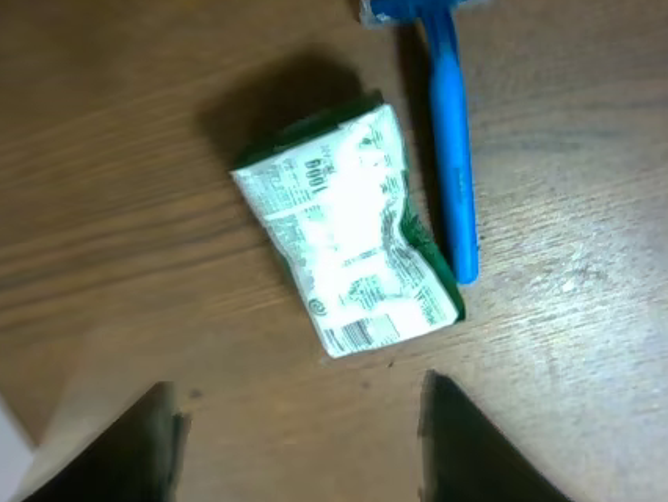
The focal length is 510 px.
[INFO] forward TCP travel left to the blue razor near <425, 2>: 106 millimeters
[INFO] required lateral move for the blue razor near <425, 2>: Right
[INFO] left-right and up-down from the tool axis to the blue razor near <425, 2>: 46 millimeters to the right / 68 millimeters up
